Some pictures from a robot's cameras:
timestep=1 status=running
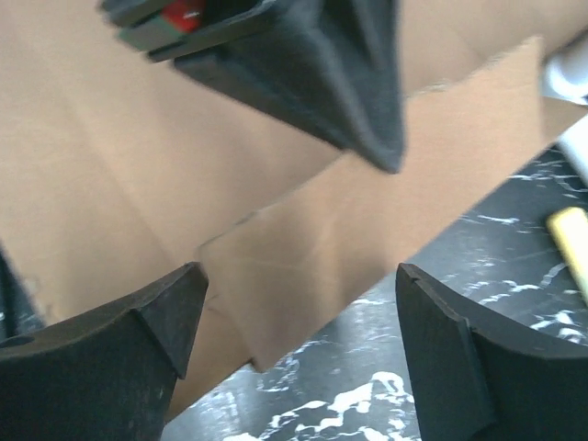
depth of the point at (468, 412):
7.7 cm
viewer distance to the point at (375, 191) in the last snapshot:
14.7 cm
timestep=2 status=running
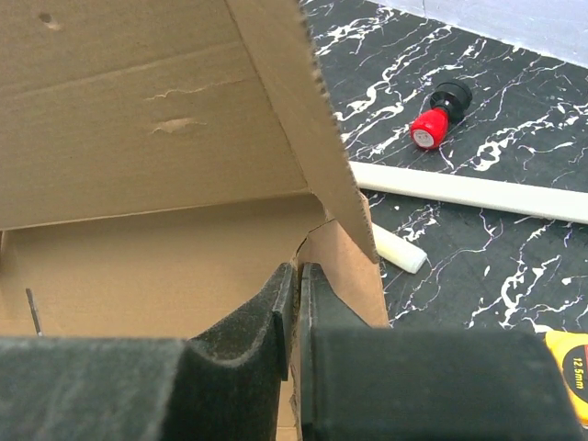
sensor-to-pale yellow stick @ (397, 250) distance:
34.5 cm
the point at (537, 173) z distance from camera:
36.8 cm
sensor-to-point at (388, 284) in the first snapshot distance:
27.6 cm
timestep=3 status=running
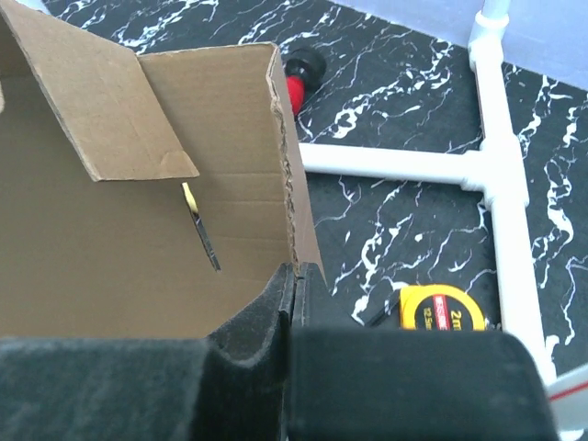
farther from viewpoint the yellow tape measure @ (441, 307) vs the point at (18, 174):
the yellow tape measure @ (441, 307)
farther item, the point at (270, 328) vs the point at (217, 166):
the point at (217, 166)
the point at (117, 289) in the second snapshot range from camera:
23.5 cm
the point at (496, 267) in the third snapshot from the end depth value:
27.6 cm
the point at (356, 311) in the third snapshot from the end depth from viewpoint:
27.4 cm
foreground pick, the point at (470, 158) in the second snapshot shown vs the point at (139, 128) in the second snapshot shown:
the point at (139, 128) in the second snapshot shown
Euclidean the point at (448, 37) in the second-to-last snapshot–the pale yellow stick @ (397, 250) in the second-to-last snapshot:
35.8 cm
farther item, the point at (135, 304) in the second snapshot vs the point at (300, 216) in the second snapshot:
the point at (135, 304) in the second snapshot
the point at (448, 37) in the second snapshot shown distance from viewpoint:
53.4 cm
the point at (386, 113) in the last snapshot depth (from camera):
41.1 cm
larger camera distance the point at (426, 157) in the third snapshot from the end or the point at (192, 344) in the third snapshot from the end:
the point at (426, 157) in the third snapshot from the end
